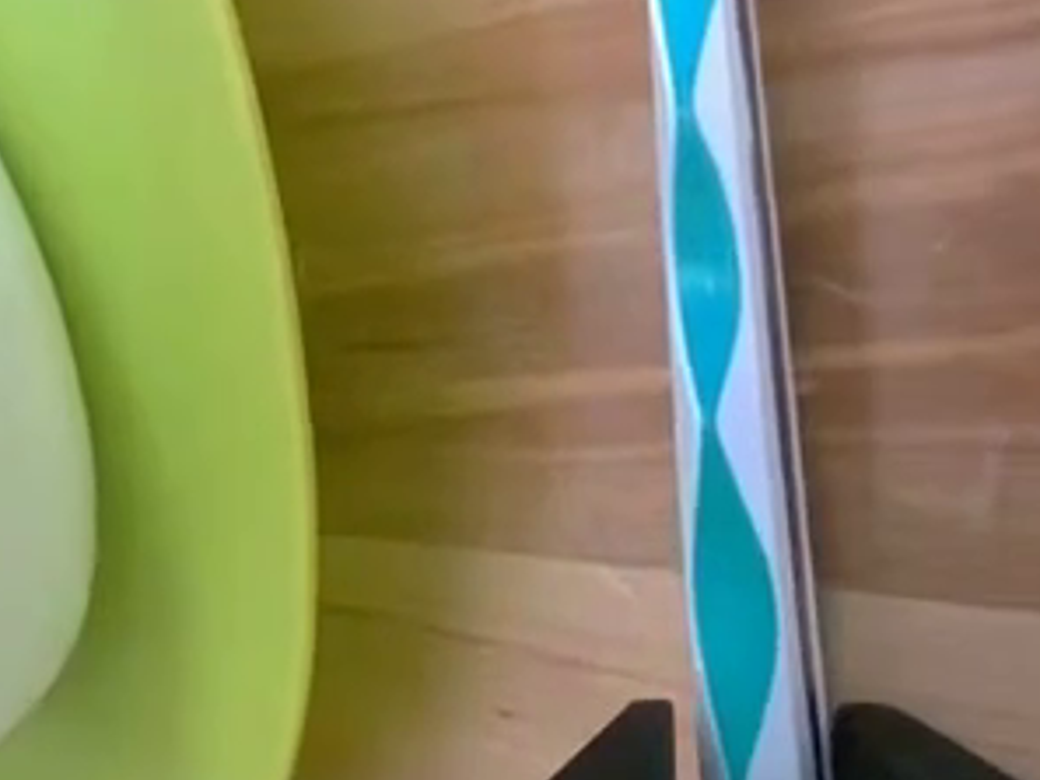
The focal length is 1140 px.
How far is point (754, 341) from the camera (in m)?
0.094
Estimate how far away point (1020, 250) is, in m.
0.082
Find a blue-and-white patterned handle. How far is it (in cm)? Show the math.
Location: (761, 704)
Endpoints: (688, 568), (807, 560)
Size in pixels = sqrt((807 - 688)^2 + (568 - 560)^2) = 119 px
Actual size ≈ 1.0 cm
Depth = focal length * actual size / size in pixels = 1140 * 1.0 / 119 = 9.6 cm
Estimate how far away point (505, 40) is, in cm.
10.2
